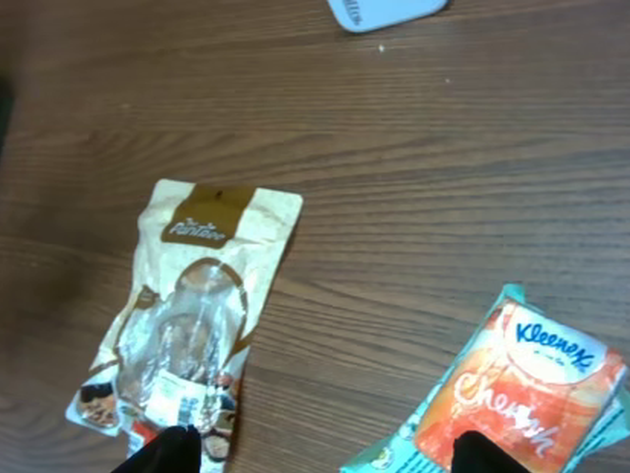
### Would the beige snack pouch be right of centre in a horizontally flipped copy of this image?
Yes

### Rotating the image by a half turn, which half holds the beige snack pouch, right or left?
Right

